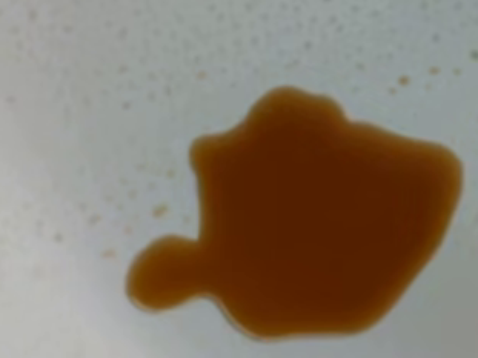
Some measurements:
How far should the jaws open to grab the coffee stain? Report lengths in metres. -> 0.050 m
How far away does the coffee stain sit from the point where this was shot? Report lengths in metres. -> 0.198 m
